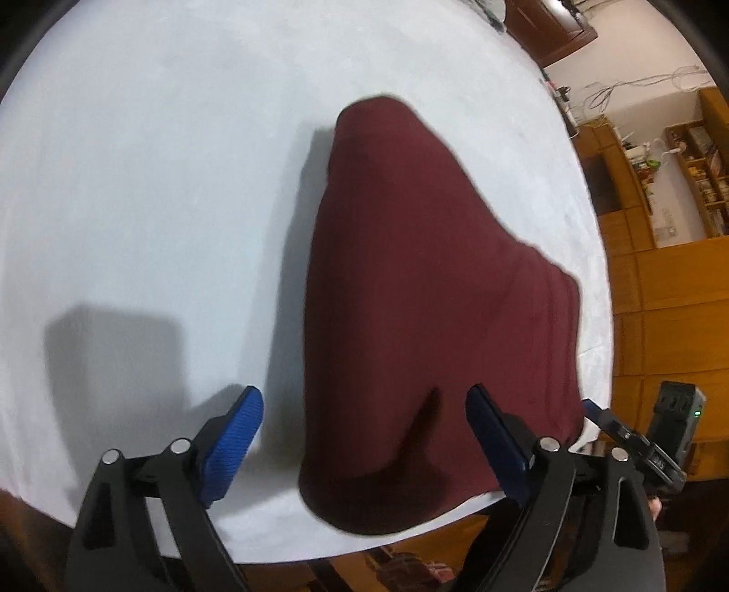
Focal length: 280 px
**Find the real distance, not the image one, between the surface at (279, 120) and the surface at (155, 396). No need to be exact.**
180 millimetres.

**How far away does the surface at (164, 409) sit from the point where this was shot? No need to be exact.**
103 millimetres.

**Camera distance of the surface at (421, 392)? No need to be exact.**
117 millimetres.

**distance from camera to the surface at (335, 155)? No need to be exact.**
136 millimetres.

